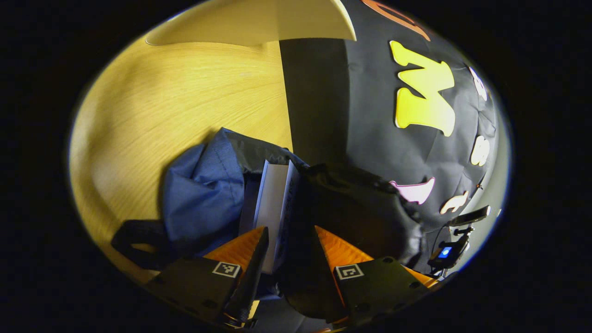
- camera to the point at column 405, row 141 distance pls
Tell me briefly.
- 38.3 cm or so.
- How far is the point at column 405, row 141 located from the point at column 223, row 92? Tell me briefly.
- ~51.4 cm
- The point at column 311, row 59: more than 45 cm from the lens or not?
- no
